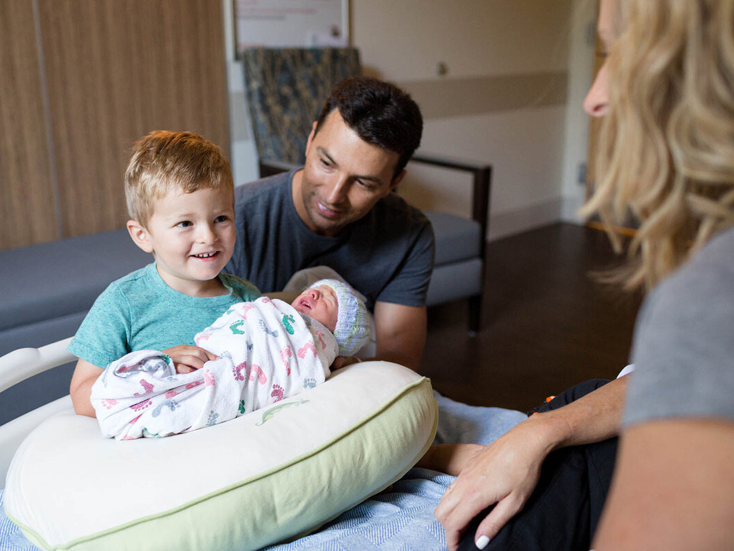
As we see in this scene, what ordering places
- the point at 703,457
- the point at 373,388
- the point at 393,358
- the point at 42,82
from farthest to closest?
the point at 42,82 → the point at 393,358 → the point at 373,388 → the point at 703,457

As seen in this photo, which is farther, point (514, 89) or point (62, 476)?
point (514, 89)

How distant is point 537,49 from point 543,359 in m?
2.70

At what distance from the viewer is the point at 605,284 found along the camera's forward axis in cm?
396

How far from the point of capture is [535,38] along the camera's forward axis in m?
4.84

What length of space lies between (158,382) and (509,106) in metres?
4.16

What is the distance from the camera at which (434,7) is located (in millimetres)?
4096

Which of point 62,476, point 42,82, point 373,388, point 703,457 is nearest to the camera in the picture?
point 703,457

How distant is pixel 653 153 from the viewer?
0.64 m

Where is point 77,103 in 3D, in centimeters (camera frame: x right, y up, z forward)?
(-114, 68, 281)

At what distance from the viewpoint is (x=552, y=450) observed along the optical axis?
3.58ft

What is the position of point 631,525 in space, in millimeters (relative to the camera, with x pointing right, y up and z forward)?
(227, -215, 603)

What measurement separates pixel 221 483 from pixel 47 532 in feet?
0.82

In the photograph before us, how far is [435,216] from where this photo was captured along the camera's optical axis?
3.35 m

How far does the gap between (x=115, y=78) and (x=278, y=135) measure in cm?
75

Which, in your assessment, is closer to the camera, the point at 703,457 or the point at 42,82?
the point at 703,457

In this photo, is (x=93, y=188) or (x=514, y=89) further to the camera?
(x=514, y=89)

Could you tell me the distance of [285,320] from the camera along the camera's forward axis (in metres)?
1.27

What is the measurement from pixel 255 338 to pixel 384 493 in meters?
0.38

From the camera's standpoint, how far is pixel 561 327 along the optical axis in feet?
11.1

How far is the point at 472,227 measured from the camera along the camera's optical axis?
3.21 m

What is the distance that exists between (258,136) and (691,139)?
2799 mm

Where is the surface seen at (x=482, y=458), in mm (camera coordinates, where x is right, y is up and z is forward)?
(179, -282, 1089)
